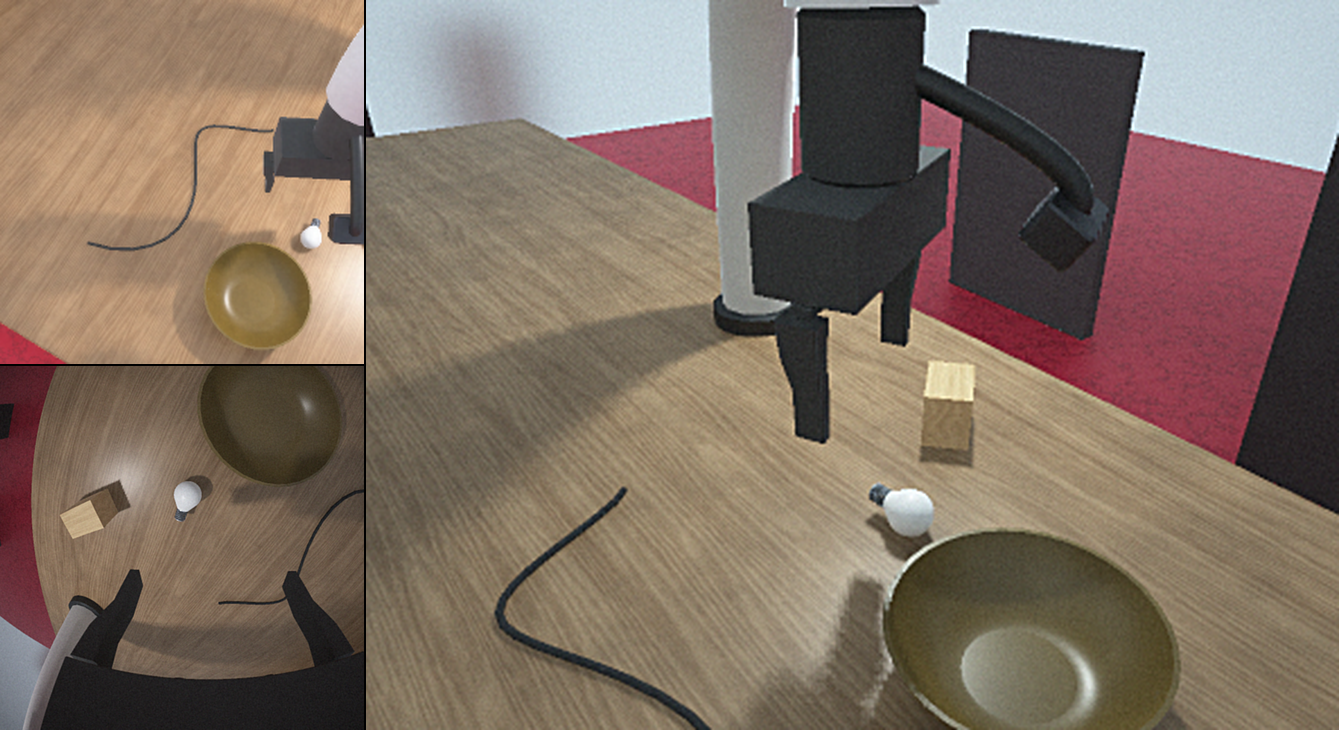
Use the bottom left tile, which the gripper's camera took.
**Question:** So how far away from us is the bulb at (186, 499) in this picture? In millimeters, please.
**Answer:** 195 millimeters.

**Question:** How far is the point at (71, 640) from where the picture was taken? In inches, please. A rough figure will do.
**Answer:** 11 inches.

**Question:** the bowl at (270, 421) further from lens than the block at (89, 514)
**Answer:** No.

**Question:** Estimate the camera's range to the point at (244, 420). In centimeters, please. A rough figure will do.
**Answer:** 16 centimeters.

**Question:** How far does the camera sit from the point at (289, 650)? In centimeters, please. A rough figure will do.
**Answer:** 43 centimeters.

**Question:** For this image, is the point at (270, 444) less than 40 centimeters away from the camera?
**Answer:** Yes.

